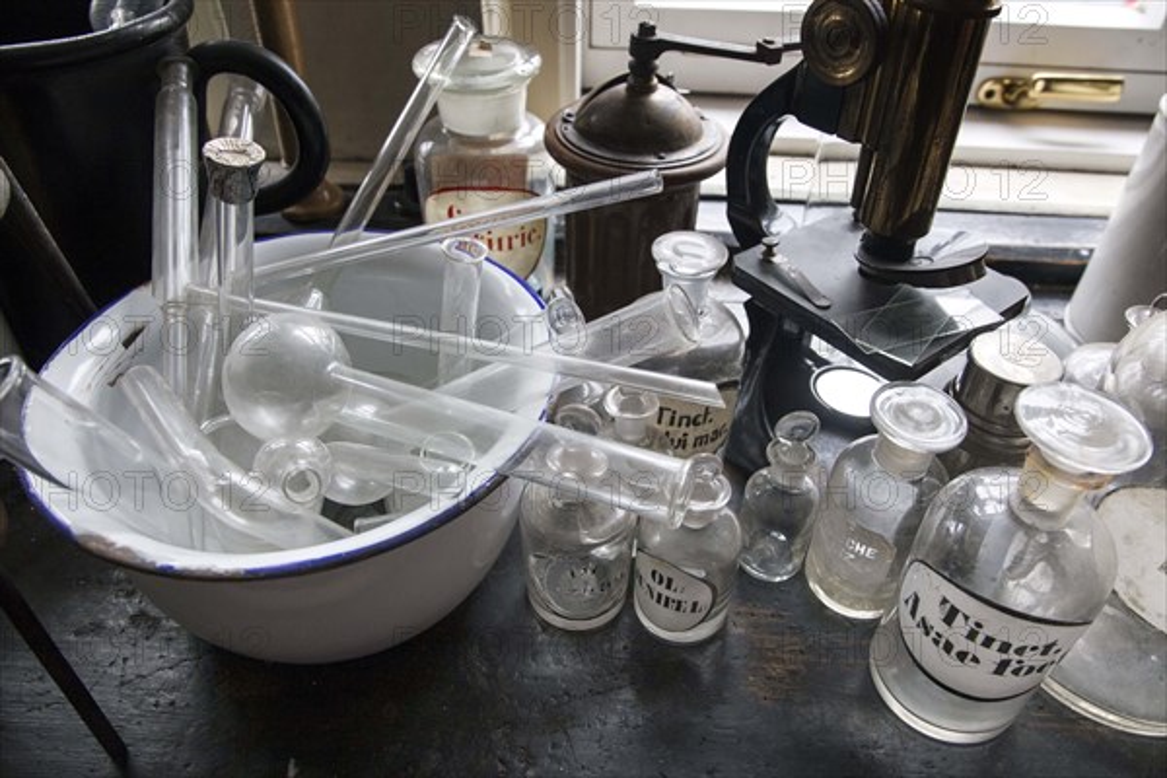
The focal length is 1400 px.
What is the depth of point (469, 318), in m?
0.663
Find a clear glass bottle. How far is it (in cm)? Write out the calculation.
Pixel: (1006, 570)
Endpoints: (920, 730), (1103, 399)
Size in the image = sqrt((1103 - 920)**2 + (730 - 399)**2) = 378 px
Actual size ~ 15.9 cm
Distance = focal length * actual size / size in the image = 1400 * 15.9 / 378 = 58.9 cm
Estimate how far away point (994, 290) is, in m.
0.681
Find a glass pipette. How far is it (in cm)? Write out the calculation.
Pixel: (491, 349)
Endpoints: (187, 290), (720, 395)
Size in the image = sqrt((720 - 187)**2 + (395 - 290)**2) = 543 px
Actual size ~ 24.3 cm
Distance = focal length * actual size / size in the image = 1400 * 24.3 / 543 = 62.7 cm
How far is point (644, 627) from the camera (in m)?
0.668
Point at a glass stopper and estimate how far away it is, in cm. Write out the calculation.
Pixel: (1082, 430)
Endpoints: (1018, 403), (1148, 458)
Size in the image = sqrt((1148 - 1018)**2 + (458 - 403)**2) = 141 px
Actual size ~ 5.5 cm
Distance = focal length * actual size / size in the image = 1400 * 5.5 / 141 = 54.6 cm
